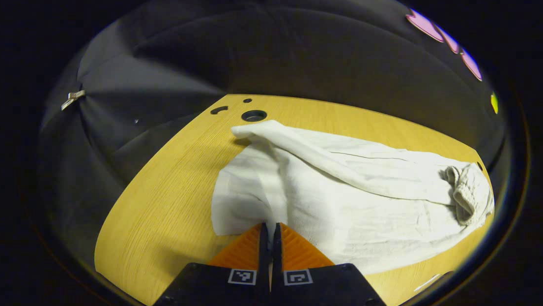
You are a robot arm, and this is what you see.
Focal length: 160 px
Question: How much further away from here is the spot at pixel x=215, y=59 than the tabletop at x=174, y=197?
Answer: 0.153 meters

Question: Need the closer of the spot at pixel x=300, y=182 and the spot at pixel x=341, y=163 to the camera.
Answer: the spot at pixel x=300, y=182

Question: Depth reading at the spot at pixel x=314, y=167?
Answer: 0.188 meters

